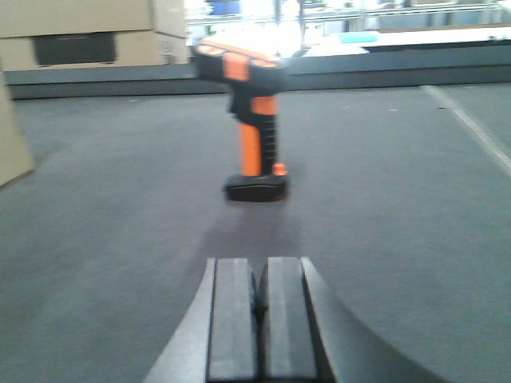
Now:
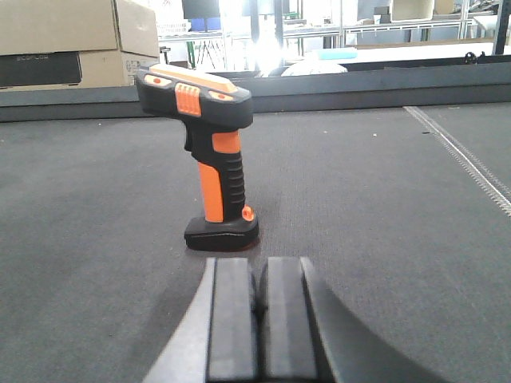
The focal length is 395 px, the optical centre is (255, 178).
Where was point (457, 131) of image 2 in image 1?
[473, 108]
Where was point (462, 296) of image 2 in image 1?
[478, 255]
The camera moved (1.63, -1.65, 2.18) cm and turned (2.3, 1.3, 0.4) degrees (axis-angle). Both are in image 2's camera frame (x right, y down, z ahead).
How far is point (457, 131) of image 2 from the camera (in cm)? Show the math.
Match in image 1: (473, 108)
Lens distortion: small
Corrected for the turn = (473, 108) rotated by (-2.3, -1.3, -0.4) degrees = (460, 124)
Shift in y = 124 - 131 = -7 px, too small to triangulate
Estimated depth: about 71.5 cm
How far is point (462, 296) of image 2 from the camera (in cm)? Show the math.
Match in image 1: (478, 255)
Lens distortion: small
Corrected for the turn = (478, 255) rotated by (-2.3, -1.3, -0.4) degrees = (469, 269)
Shift in y = 269 - 296 = -27 px
Pixels from centre = 269 - 178 = 91 px
Depth = (focal length * move down - pixels from centre * move ahead) / shift = (395 * (-1.65) - 91 * 2.18) / (-27) = (-651.75 - 198.38) / (-27) = -850.13 / (-27) = 31.5 cm
